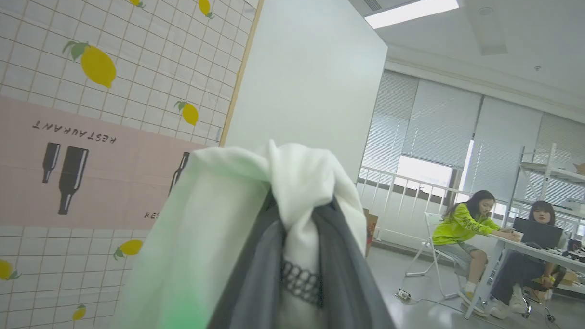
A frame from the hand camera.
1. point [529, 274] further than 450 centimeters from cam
No.
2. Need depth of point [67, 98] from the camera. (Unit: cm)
Somewhere near 56.0 centimeters.
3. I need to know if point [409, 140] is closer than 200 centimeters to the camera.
No.
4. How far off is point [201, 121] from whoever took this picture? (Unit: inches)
Maybe 30.5 inches.
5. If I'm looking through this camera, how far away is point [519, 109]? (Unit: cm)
Roughly 354.1 centimeters from the viewpoint.
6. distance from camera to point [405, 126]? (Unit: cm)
It's 369.7 centimeters away.
